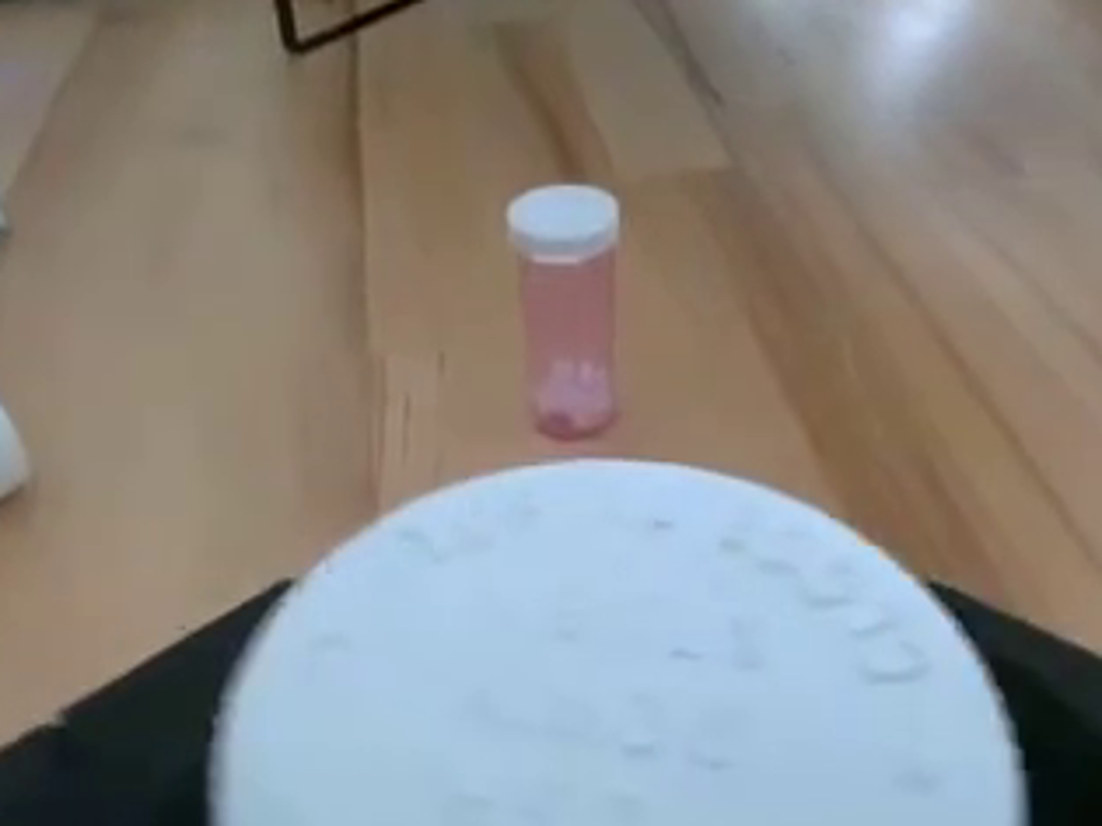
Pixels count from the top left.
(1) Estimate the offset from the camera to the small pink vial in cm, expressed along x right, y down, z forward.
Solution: 1.2, -4.6, 26.3
